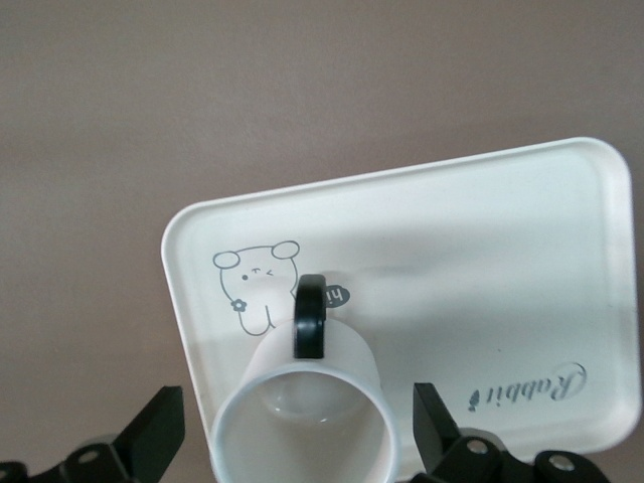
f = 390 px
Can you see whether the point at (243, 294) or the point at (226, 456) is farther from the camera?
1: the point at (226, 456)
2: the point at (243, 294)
2

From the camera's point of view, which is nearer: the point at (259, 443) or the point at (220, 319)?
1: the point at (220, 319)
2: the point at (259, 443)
2

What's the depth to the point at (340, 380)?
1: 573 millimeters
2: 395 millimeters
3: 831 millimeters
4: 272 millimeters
4

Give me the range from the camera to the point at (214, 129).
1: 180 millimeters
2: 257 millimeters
2

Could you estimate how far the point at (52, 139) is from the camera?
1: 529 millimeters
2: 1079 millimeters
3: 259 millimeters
3

